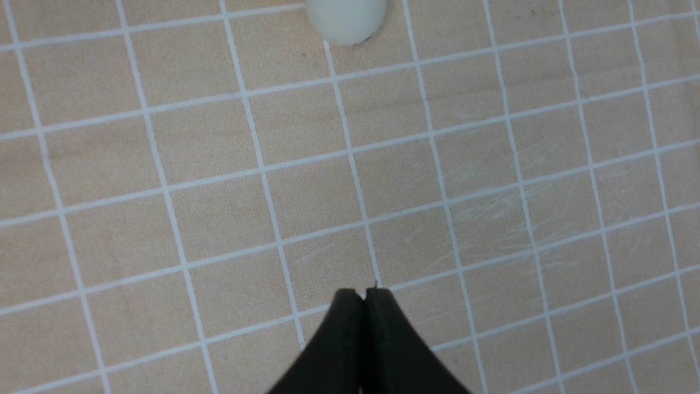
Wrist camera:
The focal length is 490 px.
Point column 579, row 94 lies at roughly 29.3cm from the camera.
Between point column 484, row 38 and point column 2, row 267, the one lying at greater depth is point column 484, row 38.
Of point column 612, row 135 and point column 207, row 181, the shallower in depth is point column 207, row 181.
